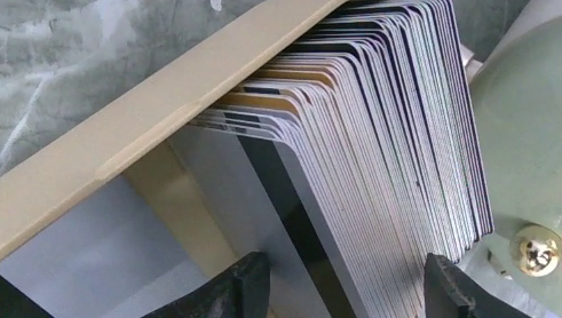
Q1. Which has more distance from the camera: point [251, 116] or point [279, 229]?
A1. point [279, 229]

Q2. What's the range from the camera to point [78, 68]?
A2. Its depth is about 0.138 m.

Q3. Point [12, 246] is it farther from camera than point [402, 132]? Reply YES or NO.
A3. NO.

